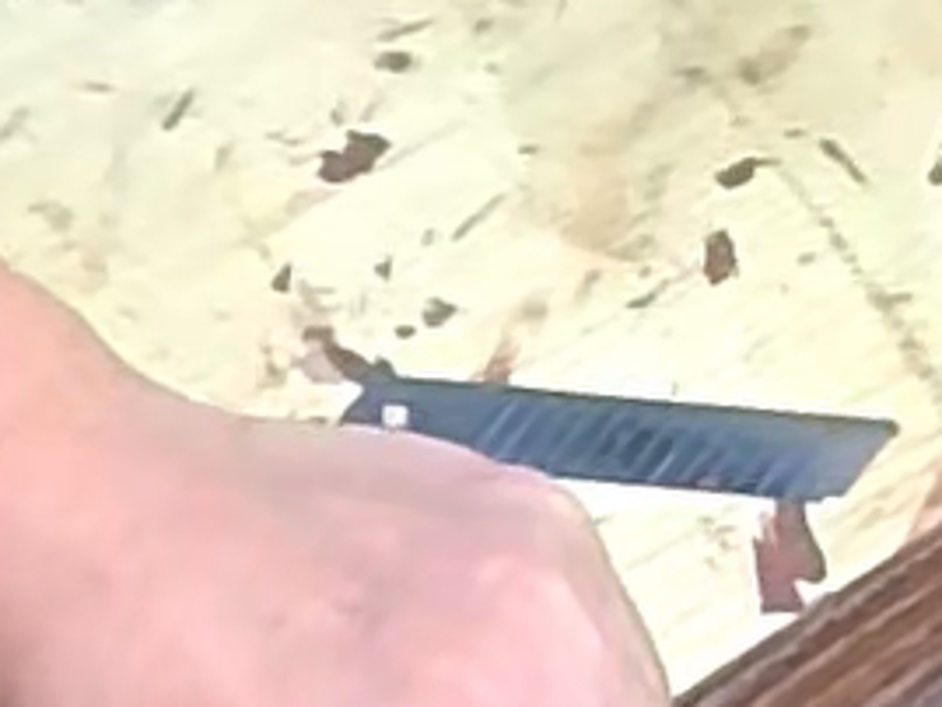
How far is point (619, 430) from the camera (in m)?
0.370
